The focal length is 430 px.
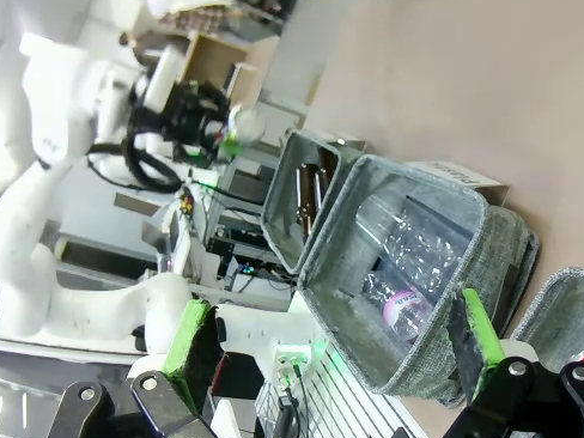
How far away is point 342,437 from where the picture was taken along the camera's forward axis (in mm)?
823

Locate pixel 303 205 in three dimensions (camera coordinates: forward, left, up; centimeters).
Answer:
(85.6, -2.2, 2.7)

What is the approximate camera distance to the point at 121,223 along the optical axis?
14.969 ft

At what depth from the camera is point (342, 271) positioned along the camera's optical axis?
64.7cm

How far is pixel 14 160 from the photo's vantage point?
3520 mm

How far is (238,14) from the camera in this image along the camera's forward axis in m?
4.08

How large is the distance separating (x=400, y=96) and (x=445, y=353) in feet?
1.51

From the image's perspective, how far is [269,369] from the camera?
99.7 centimetres

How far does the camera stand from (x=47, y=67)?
53.4 cm

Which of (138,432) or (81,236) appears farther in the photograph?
(81,236)

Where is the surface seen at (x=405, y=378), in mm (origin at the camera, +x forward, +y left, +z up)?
(383, -105, -152)

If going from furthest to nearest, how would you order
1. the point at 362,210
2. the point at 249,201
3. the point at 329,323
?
the point at 249,201 > the point at 362,210 > the point at 329,323

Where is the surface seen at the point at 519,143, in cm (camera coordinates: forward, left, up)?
(44.4, -25.8, 8.5)

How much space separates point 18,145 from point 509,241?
4.26 m

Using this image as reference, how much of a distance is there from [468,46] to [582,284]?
1.323ft

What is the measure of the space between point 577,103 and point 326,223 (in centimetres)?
37.8

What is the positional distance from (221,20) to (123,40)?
3.492 ft

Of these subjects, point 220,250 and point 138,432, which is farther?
point 220,250

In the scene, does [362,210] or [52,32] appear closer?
[362,210]

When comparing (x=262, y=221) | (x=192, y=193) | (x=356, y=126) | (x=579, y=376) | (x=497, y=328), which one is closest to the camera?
(x=579, y=376)

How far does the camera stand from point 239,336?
964 millimetres

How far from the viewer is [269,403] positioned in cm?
106.0

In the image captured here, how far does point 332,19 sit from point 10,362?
3871 mm
